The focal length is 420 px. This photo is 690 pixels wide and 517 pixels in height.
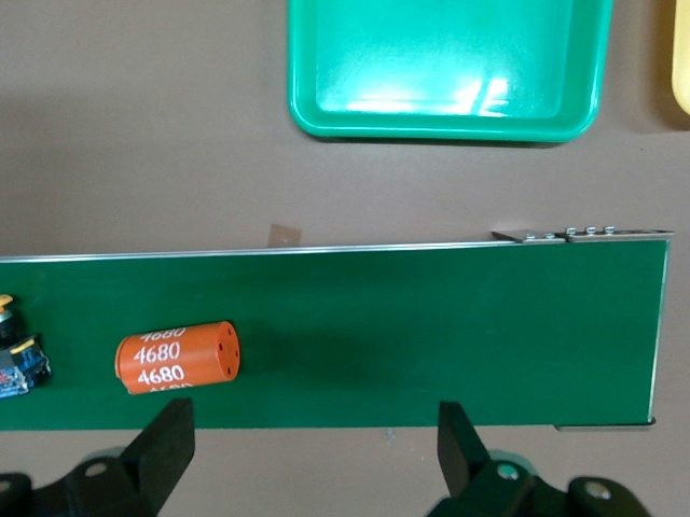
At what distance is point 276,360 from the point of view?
0.335m

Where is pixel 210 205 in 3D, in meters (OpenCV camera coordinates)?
(-0.127, -0.051, 0.386)

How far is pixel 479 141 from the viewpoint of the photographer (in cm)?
36.4

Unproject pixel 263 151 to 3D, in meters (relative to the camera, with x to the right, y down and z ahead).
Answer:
(-0.076, -0.098, 0.374)

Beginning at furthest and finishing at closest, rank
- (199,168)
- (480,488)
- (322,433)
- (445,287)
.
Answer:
(322,433) > (199,168) > (445,287) > (480,488)

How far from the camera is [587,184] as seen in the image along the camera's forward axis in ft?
1.202

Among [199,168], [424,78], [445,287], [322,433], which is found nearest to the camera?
[445,287]

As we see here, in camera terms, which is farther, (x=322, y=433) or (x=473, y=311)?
(x=322, y=433)

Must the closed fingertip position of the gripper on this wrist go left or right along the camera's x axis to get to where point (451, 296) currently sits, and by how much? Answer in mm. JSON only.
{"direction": "right", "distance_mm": 90}

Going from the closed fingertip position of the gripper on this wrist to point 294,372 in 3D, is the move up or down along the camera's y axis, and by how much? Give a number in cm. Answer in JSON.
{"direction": "down", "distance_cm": 3.0}

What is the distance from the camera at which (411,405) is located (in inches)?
13.23

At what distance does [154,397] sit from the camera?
13.59 inches

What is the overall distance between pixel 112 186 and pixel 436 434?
39.5cm

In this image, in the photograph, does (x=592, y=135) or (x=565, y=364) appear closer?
(x=565, y=364)

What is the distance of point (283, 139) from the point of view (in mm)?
371

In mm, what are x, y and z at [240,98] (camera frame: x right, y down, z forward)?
(-94, -143, 367)

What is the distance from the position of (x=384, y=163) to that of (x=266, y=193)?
0.110m

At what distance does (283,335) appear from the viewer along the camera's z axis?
0.331m

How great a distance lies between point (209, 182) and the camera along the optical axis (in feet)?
1.253

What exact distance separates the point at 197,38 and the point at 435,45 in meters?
0.204

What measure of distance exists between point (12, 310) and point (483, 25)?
455 mm

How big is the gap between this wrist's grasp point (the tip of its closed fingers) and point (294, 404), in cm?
18.9

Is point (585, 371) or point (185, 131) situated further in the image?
point (185, 131)

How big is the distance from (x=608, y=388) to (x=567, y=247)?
12.2 centimetres

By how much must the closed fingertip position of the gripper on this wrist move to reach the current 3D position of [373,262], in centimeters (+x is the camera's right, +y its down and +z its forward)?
(3.0, -5.8, 15.3)

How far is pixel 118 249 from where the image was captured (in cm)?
39.8

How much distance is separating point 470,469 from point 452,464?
0.016 m
